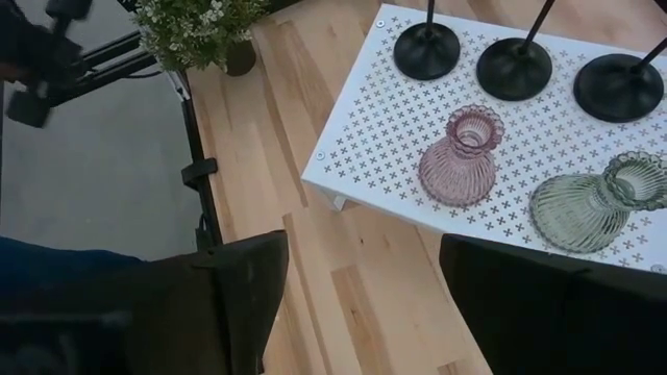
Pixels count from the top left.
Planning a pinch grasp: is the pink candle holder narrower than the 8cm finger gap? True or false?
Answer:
True
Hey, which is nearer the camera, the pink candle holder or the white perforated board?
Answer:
pink candle holder
